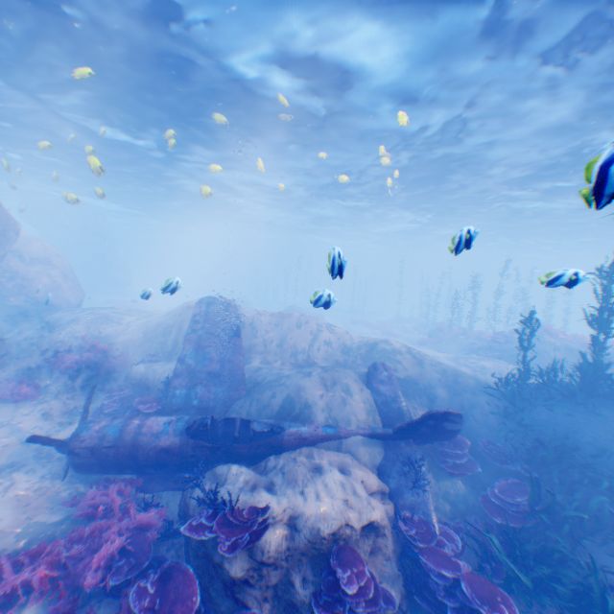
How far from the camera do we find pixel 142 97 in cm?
1415

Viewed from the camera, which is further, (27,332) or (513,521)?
(27,332)

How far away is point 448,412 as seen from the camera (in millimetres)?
8062

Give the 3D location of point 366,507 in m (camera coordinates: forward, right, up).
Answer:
(6.59, 1.29, -4.29)

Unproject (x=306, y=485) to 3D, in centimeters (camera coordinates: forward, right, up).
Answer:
(662, -1, -386)

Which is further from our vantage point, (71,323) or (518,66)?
(71,323)

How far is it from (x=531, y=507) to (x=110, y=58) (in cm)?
1976

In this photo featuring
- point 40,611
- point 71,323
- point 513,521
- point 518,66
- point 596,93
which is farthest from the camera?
point 71,323

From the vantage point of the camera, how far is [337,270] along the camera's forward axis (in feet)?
17.2

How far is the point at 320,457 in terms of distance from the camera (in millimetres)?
8023

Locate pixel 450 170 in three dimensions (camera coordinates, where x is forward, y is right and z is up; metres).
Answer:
(19.55, 9.13, 8.70)

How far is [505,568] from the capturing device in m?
6.59

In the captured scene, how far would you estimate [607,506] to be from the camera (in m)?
7.80

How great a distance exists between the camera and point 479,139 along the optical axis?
1527cm

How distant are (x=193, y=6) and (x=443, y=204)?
24466 mm

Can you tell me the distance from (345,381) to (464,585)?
5.33m

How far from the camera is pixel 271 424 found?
838 centimetres

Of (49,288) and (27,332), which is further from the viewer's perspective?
(49,288)

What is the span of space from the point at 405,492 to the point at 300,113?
50.7ft

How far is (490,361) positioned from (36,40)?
24.3 meters

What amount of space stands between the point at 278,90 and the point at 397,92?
4806 millimetres

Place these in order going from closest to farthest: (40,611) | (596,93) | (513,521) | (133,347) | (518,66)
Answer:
(40,611) < (513,521) < (518,66) < (596,93) < (133,347)

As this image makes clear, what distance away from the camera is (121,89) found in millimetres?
13672
